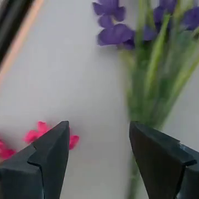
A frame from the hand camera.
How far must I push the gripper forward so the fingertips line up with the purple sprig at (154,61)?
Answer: 0.076 m.
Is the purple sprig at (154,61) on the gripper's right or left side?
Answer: Right.
